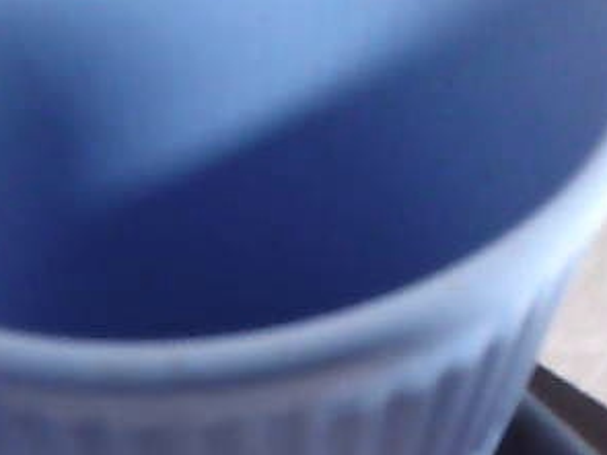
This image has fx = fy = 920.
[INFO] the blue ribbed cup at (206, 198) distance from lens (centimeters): 13.4
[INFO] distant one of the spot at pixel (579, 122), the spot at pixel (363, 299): spot at pixel (363, 299)
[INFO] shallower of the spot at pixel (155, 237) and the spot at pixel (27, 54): spot at pixel (27, 54)
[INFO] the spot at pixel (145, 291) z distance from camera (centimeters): 14.1
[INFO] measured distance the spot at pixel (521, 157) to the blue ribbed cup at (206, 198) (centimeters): 5.2
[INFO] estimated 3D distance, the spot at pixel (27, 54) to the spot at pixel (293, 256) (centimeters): 5.1
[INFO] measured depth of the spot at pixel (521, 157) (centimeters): 9.8
